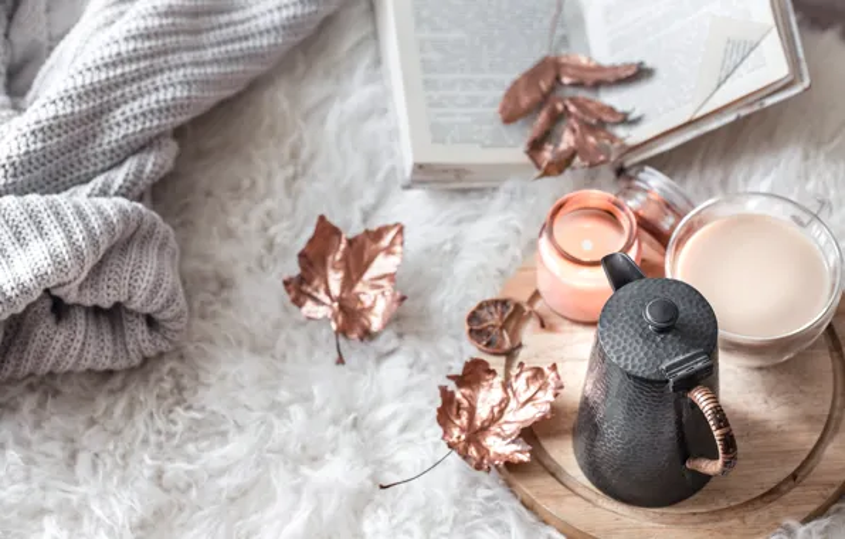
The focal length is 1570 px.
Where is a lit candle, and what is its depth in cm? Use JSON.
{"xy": [583, 251], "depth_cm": 105.5}
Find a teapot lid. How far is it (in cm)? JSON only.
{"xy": [655, 326], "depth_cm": 87.3}
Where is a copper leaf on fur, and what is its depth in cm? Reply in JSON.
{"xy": [349, 278], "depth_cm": 110.6}
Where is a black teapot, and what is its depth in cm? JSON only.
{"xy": [652, 392], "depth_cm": 89.0}
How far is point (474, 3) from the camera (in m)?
1.195
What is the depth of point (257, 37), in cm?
117.2
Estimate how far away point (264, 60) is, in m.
1.178
